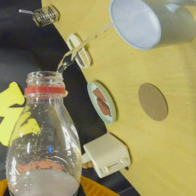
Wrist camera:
what depth is the bottle at (44, 150) at
Tell me briefly.
=> Around 8.5 cm.
depth from camera for the white boxy block at (106, 155)
Tell me briefly.
=> I'd say 55.2 cm.
Point (119, 99) vs point (95, 192), which is nearer the lens? Tell me briefly.
=> Pretty sure it's point (95, 192).
Need depth of point (115, 36) from the camera. Tell me briefly.
=> That's 33.7 cm.
